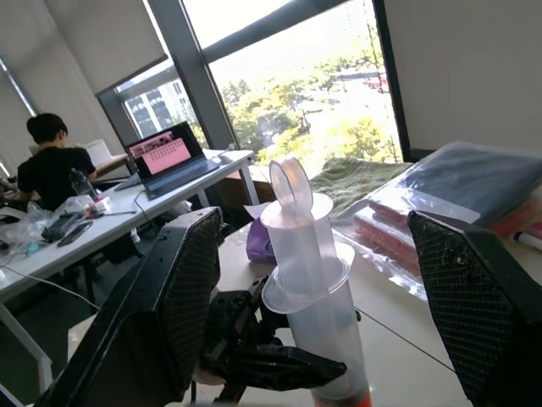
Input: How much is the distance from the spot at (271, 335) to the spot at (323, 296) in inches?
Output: ~3.4 inches
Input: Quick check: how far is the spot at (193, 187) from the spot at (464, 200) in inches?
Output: ~43.5 inches
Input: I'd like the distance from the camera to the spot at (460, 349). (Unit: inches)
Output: ~2.9 inches
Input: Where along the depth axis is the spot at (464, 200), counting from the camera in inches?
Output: ~18.8 inches
